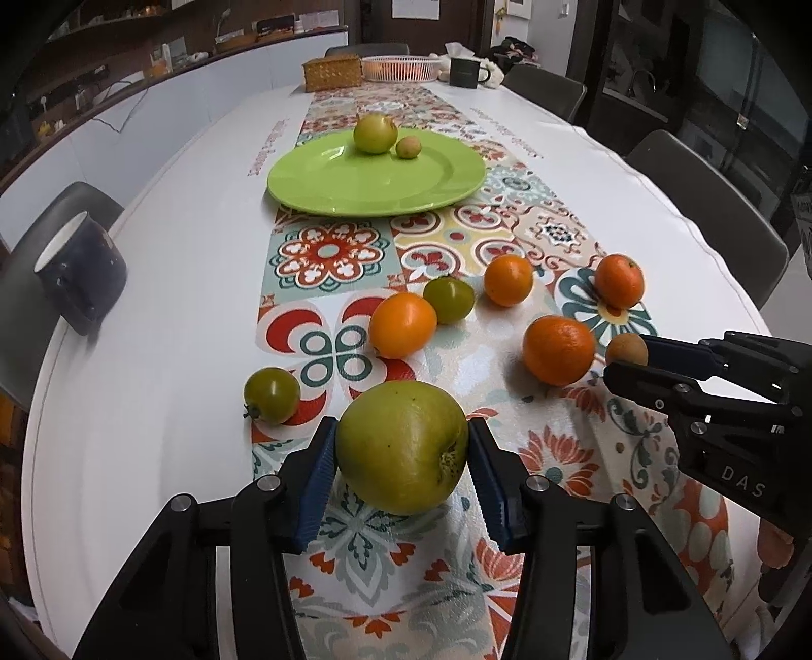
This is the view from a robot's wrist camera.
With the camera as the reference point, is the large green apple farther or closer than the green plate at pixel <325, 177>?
closer
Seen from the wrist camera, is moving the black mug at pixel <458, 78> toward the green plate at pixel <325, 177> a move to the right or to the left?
left
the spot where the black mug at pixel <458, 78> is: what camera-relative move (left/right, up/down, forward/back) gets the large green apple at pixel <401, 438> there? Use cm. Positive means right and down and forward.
(15, -77, 53)
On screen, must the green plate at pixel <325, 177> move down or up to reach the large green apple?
down
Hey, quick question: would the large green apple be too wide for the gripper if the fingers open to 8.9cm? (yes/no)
no
